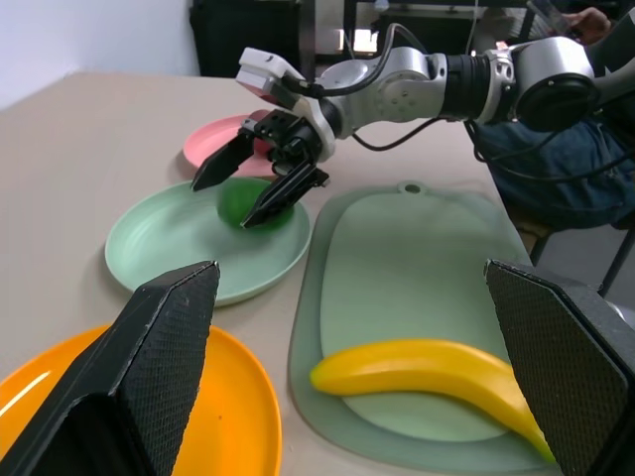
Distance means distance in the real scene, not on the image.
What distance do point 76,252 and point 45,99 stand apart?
1.632 feet

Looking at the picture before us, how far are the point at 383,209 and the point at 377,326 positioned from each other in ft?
0.53

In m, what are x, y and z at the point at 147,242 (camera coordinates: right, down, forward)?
(-0.167, 0.002, 0.381)

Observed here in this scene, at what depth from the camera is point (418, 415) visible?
9.83 inches

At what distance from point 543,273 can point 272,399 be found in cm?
19.7

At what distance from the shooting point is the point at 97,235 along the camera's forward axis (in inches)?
15.57

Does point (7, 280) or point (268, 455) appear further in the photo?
point (7, 280)

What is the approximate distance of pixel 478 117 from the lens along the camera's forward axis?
370mm

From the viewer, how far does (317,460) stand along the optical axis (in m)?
0.23

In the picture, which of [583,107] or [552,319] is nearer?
[552,319]

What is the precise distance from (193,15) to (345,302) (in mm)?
1220

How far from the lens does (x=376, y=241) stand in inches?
15.20

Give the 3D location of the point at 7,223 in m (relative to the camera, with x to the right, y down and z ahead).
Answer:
(-0.331, -0.018, 0.409)

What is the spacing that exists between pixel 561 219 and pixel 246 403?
86.2cm

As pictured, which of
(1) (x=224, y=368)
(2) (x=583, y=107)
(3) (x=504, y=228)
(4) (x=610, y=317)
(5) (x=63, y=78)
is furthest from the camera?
(5) (x=63, y=78)

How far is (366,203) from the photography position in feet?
1.43

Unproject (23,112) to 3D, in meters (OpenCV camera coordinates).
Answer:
(-0.503, -0.219, 0.654)

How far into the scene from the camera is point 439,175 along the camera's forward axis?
1.634ft

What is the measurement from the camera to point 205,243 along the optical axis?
38.1cm

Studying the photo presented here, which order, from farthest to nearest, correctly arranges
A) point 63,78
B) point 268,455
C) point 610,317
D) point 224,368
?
1. point 63,78
2. point 224,368
3. point 268,455
4. point 610,317

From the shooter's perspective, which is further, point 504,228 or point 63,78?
point 63,78

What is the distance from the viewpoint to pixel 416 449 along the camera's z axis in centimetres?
23.6

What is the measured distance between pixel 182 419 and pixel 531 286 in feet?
0.25
